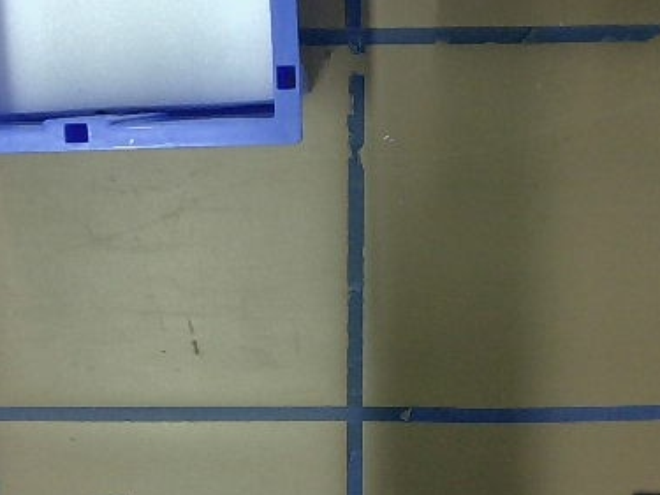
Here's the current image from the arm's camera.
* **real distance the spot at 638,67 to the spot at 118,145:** 31.5 centimeters
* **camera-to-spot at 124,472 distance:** 54.1 centimeters
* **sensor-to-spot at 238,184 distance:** 50.7 centimeters
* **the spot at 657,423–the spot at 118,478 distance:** 35.3 centimeters
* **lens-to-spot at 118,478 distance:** 54.2 centimeters
